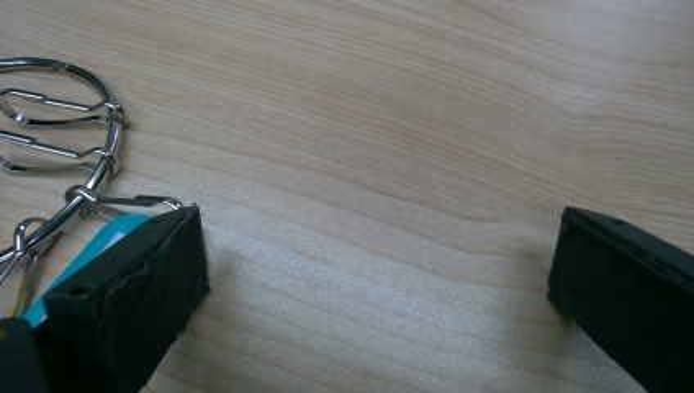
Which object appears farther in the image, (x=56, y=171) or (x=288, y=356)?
(x=56, y=171)

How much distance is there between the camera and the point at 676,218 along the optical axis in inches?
4.23

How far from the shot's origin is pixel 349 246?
0.333 feet

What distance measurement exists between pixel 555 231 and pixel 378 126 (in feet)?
0.208

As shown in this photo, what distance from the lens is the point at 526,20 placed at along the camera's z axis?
0.146 metres

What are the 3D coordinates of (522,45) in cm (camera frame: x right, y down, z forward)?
(7.0, -6.0, 14.0)

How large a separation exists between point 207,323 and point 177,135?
63mm

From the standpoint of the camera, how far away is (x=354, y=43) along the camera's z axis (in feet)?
0.454

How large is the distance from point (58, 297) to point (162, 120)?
8.4 centimetres

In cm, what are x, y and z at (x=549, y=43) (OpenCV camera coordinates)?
(8.0, -6.1, 14.0)

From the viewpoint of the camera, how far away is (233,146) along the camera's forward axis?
0.381 ft

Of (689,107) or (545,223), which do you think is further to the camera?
(689,107)

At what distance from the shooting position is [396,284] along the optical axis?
9.7 centimetres

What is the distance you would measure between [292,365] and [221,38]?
12.1cm

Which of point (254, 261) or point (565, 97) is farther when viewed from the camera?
point (565, 97)

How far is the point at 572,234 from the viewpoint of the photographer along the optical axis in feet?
0.253

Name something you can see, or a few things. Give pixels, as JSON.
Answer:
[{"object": "thin steel ring", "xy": [58, 115]}, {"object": "teal tag", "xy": [99, 246]}]

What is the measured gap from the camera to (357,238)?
0.103 metres
